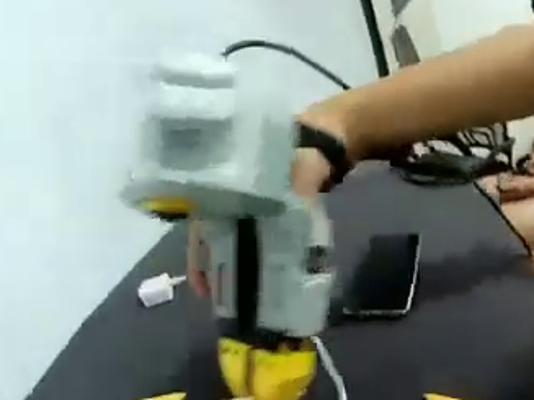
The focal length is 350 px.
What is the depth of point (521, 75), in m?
0.207
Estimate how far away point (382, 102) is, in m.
0.228
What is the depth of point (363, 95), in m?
0.231
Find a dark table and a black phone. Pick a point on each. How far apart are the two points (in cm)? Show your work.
Dark table: pixel (487, 343), depth ≈ 27.2 cm
Black phone: pixel (382, 273), depth ≈ 41.3 cm
Difference in the image plane ≈ 8.8 cm
Depth difference = 41.3 - 27.2 = 14.1 cm
Total distance = sqrt(difference in the image plane^2 + depth difference^2) = sqrt(8.8^2 + 14.1^2) = 16.6 cm
